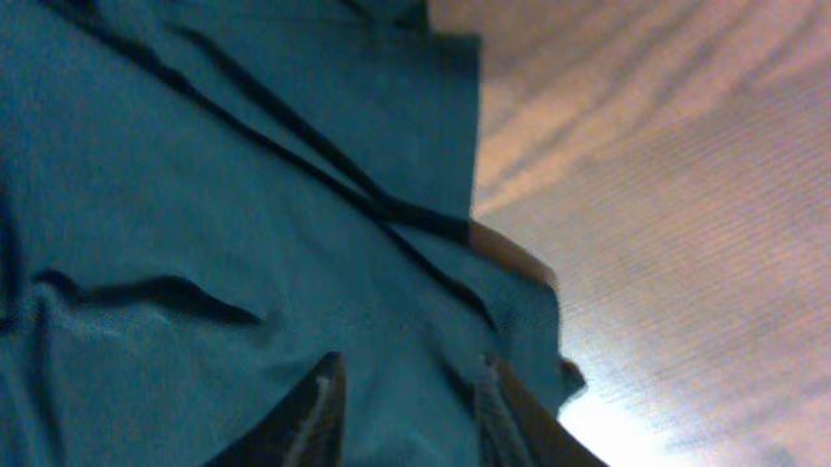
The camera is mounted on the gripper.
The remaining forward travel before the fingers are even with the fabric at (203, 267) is 143 millimeters.
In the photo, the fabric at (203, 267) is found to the left of the gripper.
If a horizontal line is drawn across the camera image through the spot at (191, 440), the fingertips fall above it.
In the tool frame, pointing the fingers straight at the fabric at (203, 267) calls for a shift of 123 millimeters left and 50 millimeters down.
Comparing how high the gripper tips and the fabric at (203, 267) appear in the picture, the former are lower.
